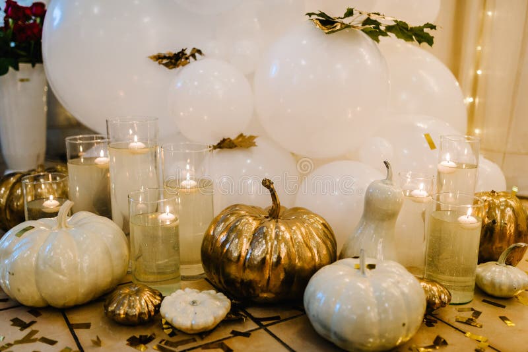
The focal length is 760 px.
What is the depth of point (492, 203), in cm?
147.7
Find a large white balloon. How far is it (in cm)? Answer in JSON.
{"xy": [321, 90], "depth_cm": 144.1}
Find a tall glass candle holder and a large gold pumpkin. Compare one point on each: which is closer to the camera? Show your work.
Tall glass candle holder: pixel (190, 198), depth ~ 139.8 cm
Large gold pumpkin: pixel (266, 250), depth ~ 127.0 cm
Compare the depths: 127.0 < 139.8
Closer: large gold pumpkin
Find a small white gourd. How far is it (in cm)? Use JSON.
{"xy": [365, 303], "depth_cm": 113.7}
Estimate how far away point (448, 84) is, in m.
1.844
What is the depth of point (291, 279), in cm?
128.2
